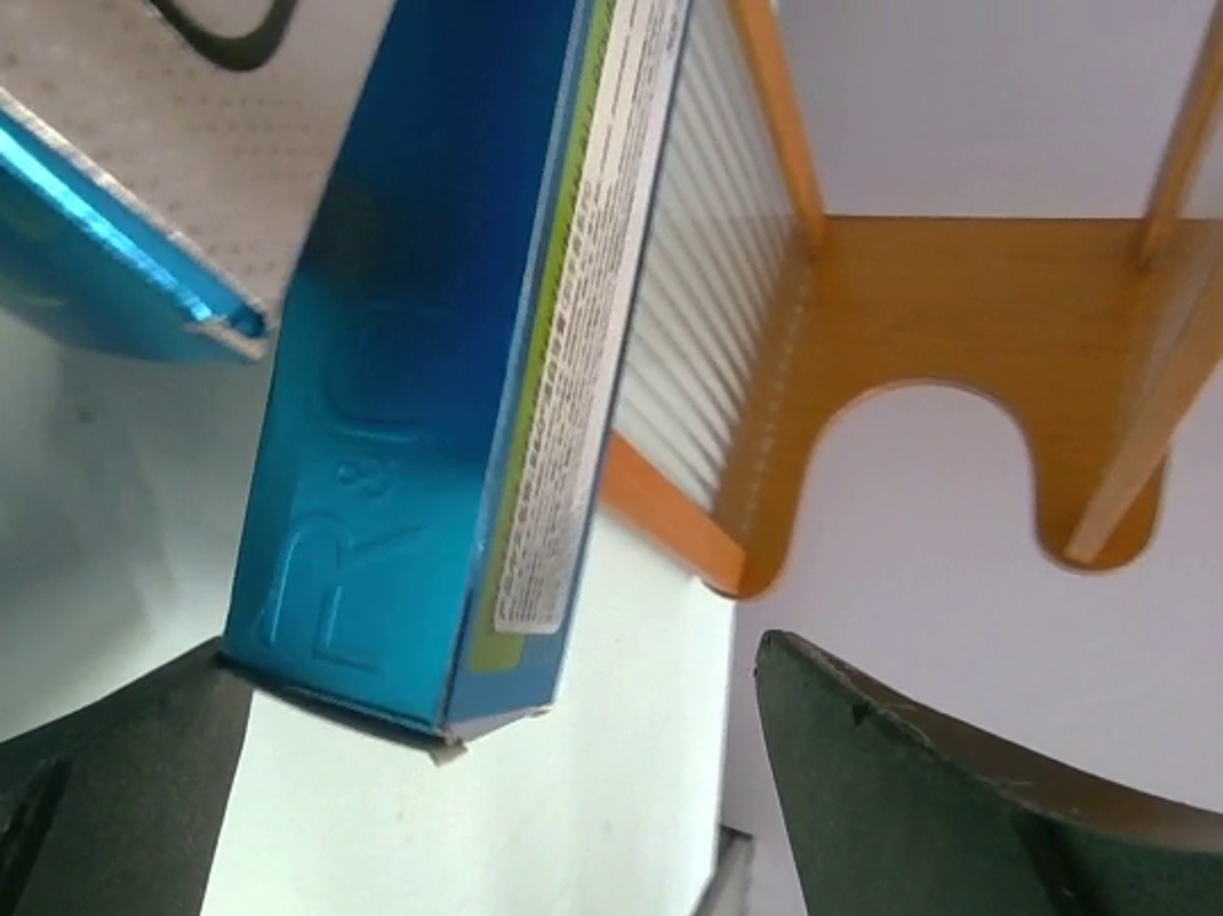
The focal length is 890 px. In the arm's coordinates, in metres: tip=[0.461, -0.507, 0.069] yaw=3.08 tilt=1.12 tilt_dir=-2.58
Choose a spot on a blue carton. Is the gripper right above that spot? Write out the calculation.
Blue carton: pixel (12, 137)
Going straight down, the gripper lands at: (496, 644)
Offset right in the picture ~ -0.077 m
Offset up in the picture ~ 0.071 m
Picture right, in the arm's axes = (cos(yaw), sin(yaw)) = (cos(3.08), sin(3.08)) = (-0.998, 0.062)
Picture up, in the arm's axes = (-sin(yaw), cos(yaw)) = (-0.062, -0.998)
Move = offset right * picture right + offset up * picture up = -0.077 * (-0.998, 0.062) + 0.071 * (-0.062, -0.998) = (0.072, -0.076) m
New position = tip + move = (0.461, -0.507) + (0.072, -0.076) = (0.533, -0.583) m
Length of the move = sqrt(0.072**2 + (-0.076)**2) = 0.105 m
Lined up (within 0.02 m)? 0.105 >= 0.02, so no
